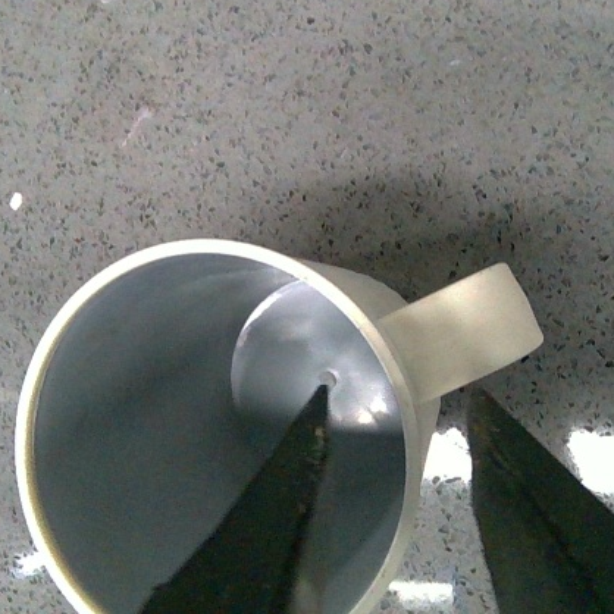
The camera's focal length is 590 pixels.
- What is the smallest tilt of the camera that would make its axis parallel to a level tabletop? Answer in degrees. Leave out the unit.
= 73
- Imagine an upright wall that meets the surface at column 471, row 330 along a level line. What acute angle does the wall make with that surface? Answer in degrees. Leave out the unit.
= 87
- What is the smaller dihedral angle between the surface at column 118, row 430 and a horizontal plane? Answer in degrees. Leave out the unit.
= 89
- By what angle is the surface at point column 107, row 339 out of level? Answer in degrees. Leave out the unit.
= 84
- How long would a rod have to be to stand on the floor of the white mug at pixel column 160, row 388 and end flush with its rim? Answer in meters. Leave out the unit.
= 0.085
